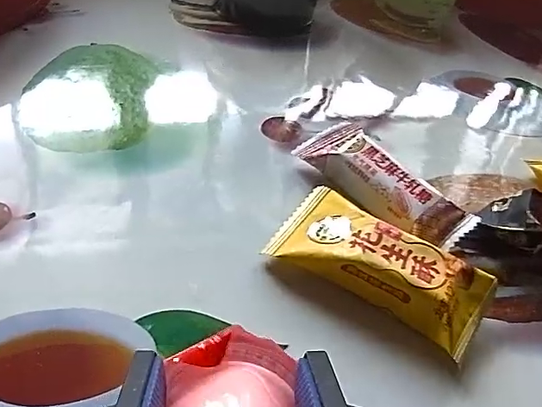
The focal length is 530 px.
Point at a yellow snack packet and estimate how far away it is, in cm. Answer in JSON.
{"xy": [432, 291], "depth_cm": 16.0}
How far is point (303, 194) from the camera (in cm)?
21.1
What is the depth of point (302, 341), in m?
0.166
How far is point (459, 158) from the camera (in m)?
0.242
